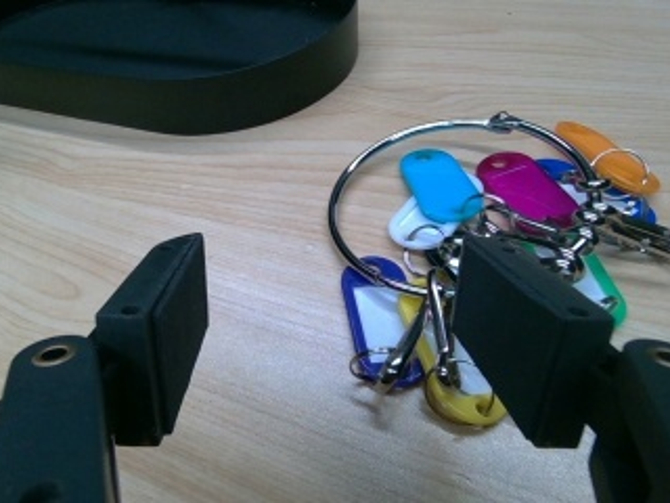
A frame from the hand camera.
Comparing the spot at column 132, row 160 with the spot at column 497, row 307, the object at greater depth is the spot at column 132, row 160.
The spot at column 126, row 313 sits 6.9 cm from the camera.
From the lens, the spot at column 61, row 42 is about 30.1 cm away.
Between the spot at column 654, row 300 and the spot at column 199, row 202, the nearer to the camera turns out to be the spot at column 654, row 300.
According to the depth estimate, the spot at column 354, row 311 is 14.4 cm from the camera.
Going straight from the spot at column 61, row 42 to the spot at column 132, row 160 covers 16.8 cm.
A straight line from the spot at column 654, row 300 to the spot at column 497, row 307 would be 9.2 cm long.
